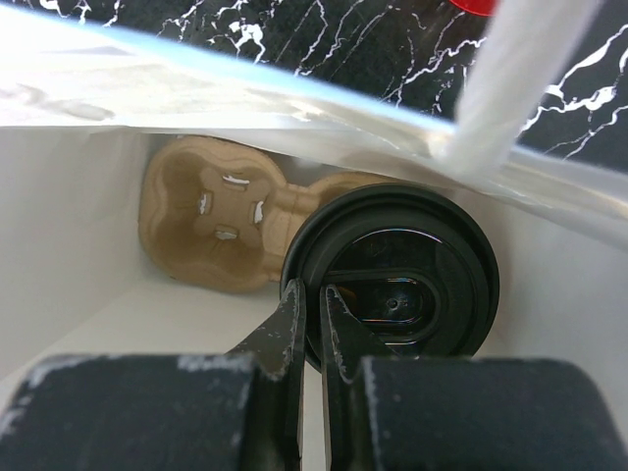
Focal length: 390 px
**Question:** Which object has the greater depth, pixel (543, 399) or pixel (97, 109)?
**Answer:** Pixel (97, 109)

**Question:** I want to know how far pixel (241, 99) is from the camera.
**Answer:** 21 centimetres

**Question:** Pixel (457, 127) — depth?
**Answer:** 22 centimetres

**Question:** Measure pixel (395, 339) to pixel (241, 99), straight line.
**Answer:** 15 centimetres

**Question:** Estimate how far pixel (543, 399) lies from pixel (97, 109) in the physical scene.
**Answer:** 24 centimetres

